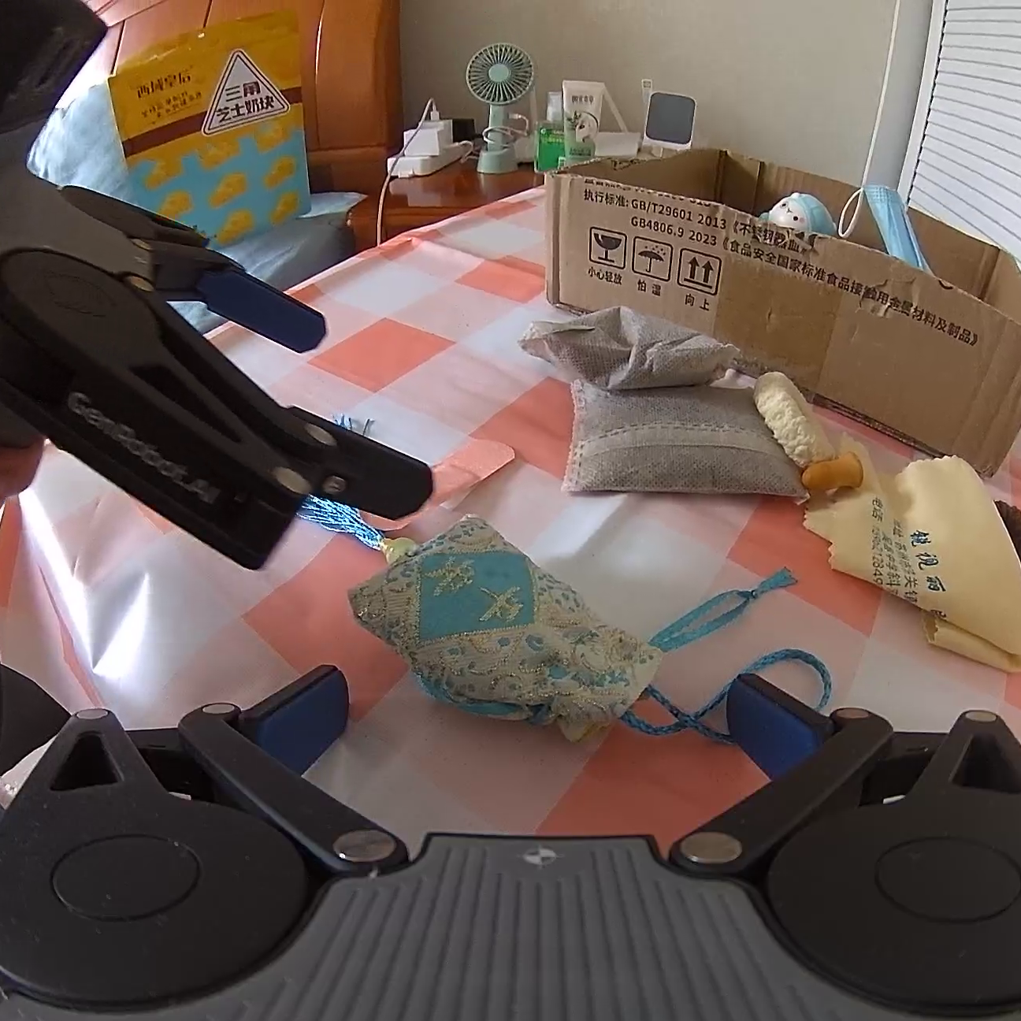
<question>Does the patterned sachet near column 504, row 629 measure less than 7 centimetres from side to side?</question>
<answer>yes</answer>
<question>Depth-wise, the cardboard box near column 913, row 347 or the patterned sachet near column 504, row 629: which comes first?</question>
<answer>Pretty sure it's the patterned sachet.</answer>
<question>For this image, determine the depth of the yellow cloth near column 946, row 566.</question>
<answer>Approximately 16.9 centimetres.</answer>
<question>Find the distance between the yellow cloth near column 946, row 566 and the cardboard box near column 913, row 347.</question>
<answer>Roughly 9.9 centimetres.</answer>
